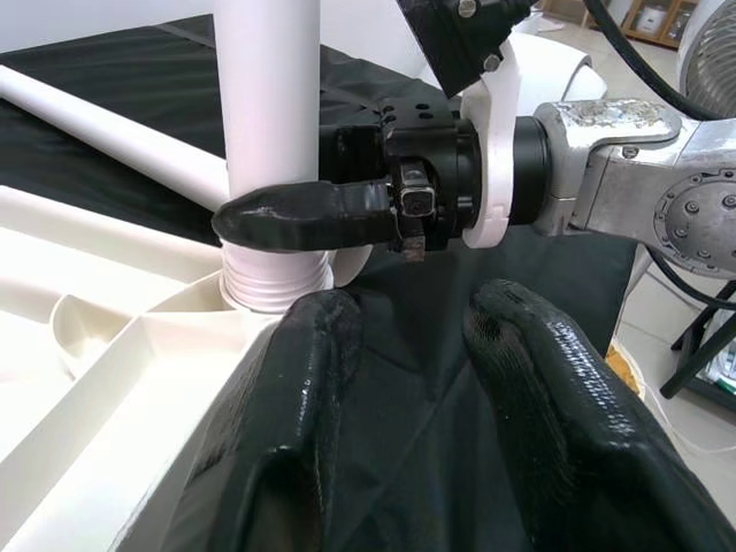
What's the camera's distance to the spot at pixel (159, 367)? Report lengths in centimeters. Roughly is fine.
Answer: 20 centimetres.
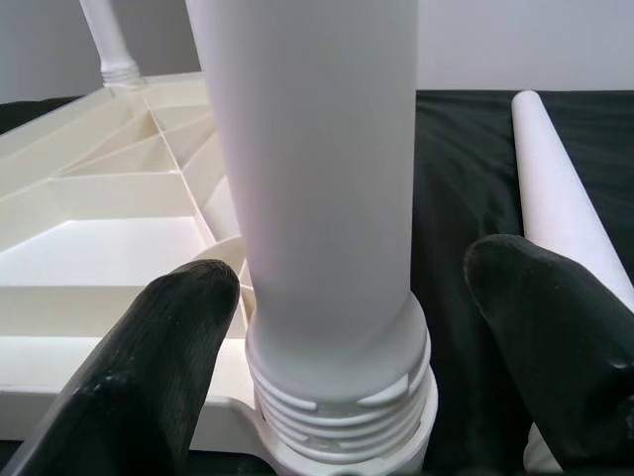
What's the camera's distance to the spot at pixel (333, 403)? Report lengths in centimeters. Roughly is fine.
Answer: 9 centimetres.
